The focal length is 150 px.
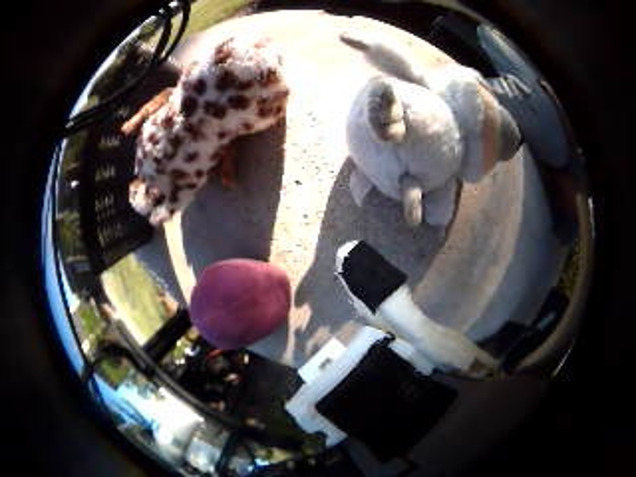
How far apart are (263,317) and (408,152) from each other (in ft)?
0.465

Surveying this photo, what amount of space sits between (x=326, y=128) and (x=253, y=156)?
0.238 ft

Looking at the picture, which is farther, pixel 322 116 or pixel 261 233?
pixel 261 233

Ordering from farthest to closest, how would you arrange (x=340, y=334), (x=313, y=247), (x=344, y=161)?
1. (x=340, y=334)
2. (x=313, y=247)
3. (x=344, y=161)

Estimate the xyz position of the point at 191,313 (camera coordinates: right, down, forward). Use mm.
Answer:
(-103, 65, 91)

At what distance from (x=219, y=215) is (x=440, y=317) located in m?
0.309

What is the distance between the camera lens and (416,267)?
0.137 metres

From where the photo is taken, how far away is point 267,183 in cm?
13.4

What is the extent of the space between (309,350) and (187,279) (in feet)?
0.779

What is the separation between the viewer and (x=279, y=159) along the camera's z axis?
126 mm

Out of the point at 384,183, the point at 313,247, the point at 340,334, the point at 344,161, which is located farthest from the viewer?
the point at 340,334

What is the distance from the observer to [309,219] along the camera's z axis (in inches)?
5.45

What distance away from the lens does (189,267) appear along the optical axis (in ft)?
0.620

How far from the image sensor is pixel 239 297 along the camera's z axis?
0.095 m

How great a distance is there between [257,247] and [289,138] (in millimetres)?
113

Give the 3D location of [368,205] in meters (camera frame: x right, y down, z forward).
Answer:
(0.045, -0.025, 0.127)

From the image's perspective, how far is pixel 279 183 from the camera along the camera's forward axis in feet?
0.435

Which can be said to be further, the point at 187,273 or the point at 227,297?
the point at 187,273

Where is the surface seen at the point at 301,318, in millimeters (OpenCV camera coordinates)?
(-21, 111, 182)

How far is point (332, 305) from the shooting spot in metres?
0.165

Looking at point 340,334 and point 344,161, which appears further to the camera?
point 340,334

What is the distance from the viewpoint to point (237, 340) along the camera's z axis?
3.76 inches

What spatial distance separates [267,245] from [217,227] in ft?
0.220
